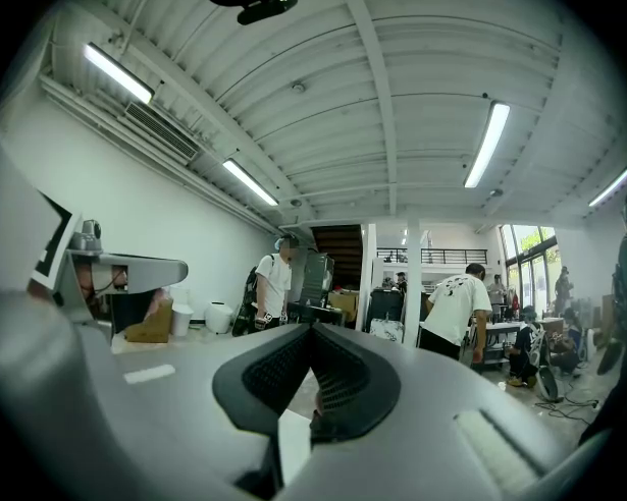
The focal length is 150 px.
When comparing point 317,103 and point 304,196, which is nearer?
point 317,103

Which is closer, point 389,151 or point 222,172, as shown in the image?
point 389,151

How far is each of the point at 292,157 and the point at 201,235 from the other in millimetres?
2198

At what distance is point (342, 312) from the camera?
2.311 metres

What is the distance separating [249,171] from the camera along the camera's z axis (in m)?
2.264

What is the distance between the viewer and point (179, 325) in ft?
5.651

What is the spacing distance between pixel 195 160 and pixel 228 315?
9.269ft

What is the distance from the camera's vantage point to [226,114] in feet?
4.089

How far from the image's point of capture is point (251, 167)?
7.120 ft

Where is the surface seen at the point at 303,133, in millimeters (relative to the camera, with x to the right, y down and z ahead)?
(-122, -1378, 1541)

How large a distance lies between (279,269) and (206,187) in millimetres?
2051

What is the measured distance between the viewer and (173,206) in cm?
203.4

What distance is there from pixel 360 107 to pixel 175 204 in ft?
10.036

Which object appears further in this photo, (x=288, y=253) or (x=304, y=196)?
(x=304, y=196)

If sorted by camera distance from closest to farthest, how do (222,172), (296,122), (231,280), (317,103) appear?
1. (317,103)
2. (296,122)
3. (222,172)
4. (231,280)

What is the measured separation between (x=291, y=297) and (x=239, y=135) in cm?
464.4

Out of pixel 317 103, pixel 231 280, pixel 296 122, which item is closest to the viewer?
pixel 317 103

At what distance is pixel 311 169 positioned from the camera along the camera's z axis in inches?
83.76

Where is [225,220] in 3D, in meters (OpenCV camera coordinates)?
(-1.898, -0.643, 3.021)

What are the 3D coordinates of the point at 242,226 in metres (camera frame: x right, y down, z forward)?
(-1.695, -0.564, 3.422)

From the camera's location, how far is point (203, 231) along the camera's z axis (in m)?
2.574

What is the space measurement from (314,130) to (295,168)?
73.4 centimetres

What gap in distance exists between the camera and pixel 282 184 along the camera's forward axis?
7.757ft
